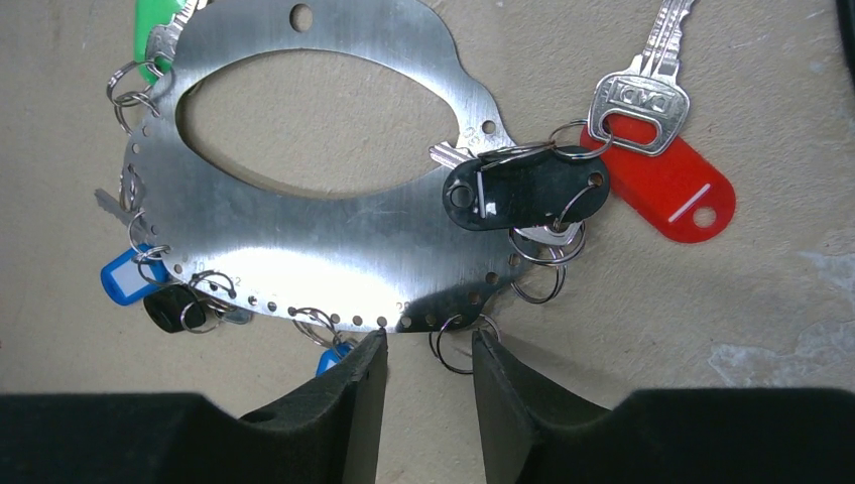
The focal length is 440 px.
Q1. If the two objects were slid sideways until they lined up along the camera's line of sight, which would block the other from view, the red-tagged key located at <675, 189> or the blue key located at <129, 287>?
A1. the red-tagged key

Q2. By the rule that equal-sized things look smaller with distance, which of two equal-sized objects at these positions would seem largest, the blue key located at <129, 287> or the dark-tagged key located at <511, 196>?
A2. the dark-tagged key

Q3. If a detector's box for the red-tagged key located at <675, 189> landed squarely on the green tag located at <152, 19>, is the box displaced to the right or left of where it belongs?
A3. left

Q4. Sweeping the blue key located at <129, 287> away from the dark-tagged key located at <511, 196> means moving it which way in the image, right or left?
A4. left

Q5. Between the blue key located at <129, 287> and the image centre, which has the larger pixel x-coordinate, the centre or the object?
A5. the centre

Q6. If the dark-tagged key located at <511, 196> were nudged slightly rightward in the image, would it get farther sideways from the red-tagged key located at <675, 189>?
A6. no

